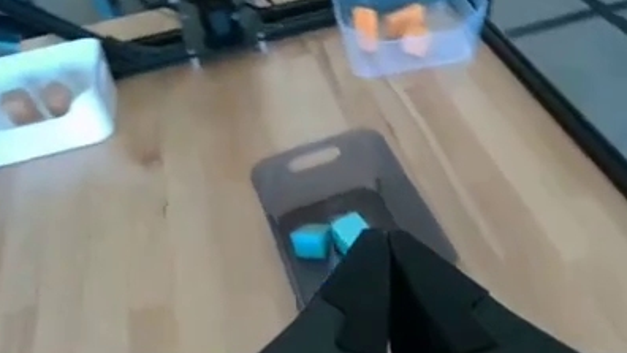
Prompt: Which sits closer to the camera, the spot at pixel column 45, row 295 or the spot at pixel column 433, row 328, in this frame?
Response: The spot at pixel column 433, row 328

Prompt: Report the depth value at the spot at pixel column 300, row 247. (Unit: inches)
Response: Approximately 20.5 inches

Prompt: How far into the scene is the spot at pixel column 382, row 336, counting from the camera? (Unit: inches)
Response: Approximately 2.6 inches

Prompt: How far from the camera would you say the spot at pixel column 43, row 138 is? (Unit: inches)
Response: Approximately 26.9 inches

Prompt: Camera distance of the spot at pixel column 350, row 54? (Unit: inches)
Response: Approximately 28.7 inches

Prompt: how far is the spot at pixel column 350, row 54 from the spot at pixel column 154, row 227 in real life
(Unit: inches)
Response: Approximately 14.1 inches

